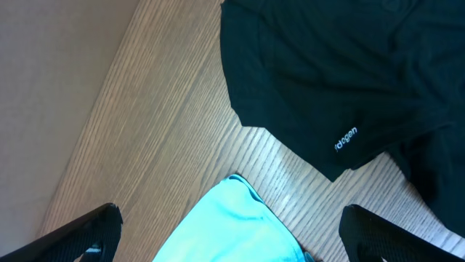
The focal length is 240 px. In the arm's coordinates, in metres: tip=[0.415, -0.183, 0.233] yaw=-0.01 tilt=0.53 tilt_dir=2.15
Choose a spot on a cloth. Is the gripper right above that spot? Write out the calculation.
Cloth: pixel (229, 230)
Where the gripper would land: (285, 157)
Offset right in the image ≈ -0.079 m
Offset up in the image ≈ -0.110 m
Image right, in the arm's axes = (cos(yaw), sin(yaw)) = (cos(-0.01), sin(-0.01)) = (1.000, -0.010)
Image up, in the arm's axes = (-sin(yaw), cos(yaw)) = (0.010, 1.000)
Move = offset right · image right + offset up · image up = -0.079 · (1.000, -0.010) + (-0.110) · (0.010, 1.000) = (-0.080, -0.109) m
Target = tip + move = (0.415, -0.183) + (-0.080, -0.109) = (0.335, -0.292) m
Distance to move = √((-0.080)² + (-0.109)²) = 0.135 m
Lined up (within 0.02 m)? 0.135 ≥ 0.02, so no
